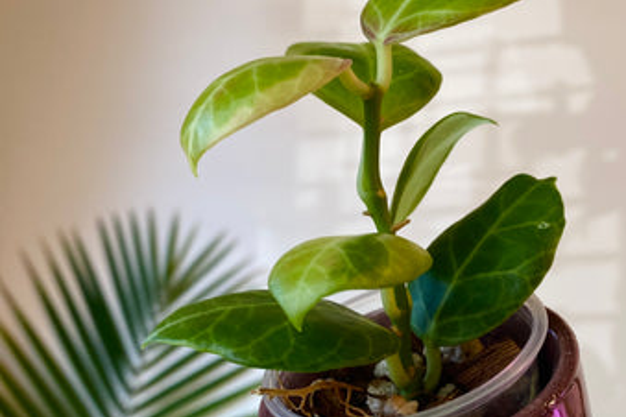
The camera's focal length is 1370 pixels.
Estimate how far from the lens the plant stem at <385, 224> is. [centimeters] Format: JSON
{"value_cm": 33.7}
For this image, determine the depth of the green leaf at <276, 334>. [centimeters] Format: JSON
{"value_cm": 32.7}
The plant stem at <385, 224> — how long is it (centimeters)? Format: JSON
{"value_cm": 8.7}
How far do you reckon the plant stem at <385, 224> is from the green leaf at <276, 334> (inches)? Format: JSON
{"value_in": 1.5}
